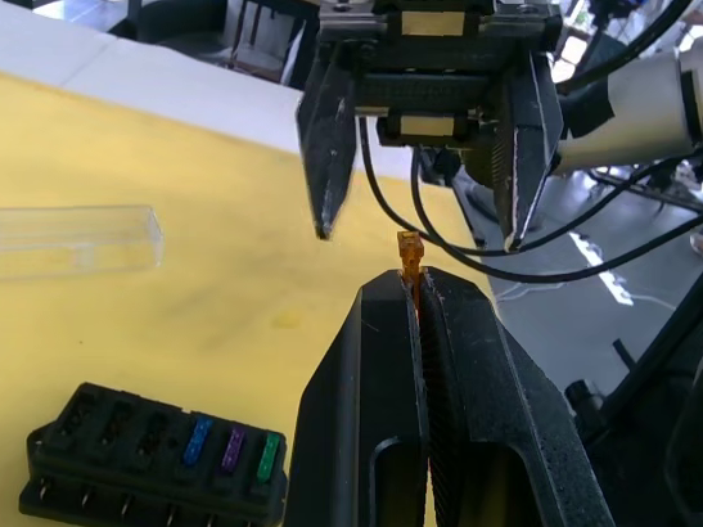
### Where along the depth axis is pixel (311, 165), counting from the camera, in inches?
5.6 inches

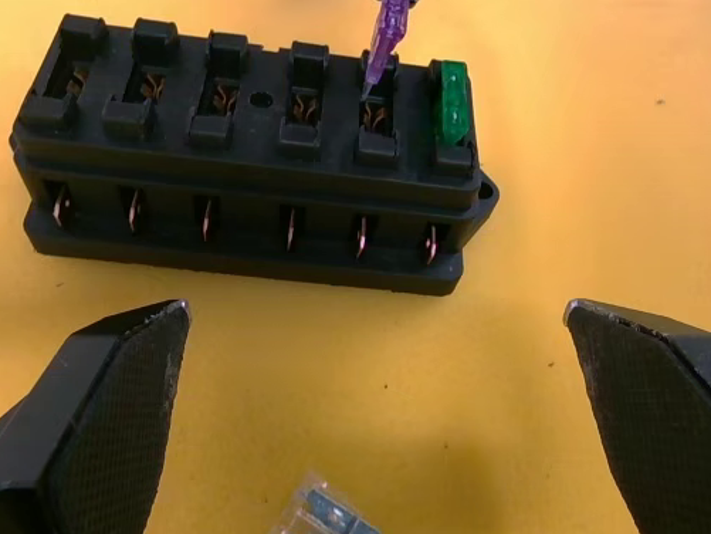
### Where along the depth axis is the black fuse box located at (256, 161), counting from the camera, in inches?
4.4 inches

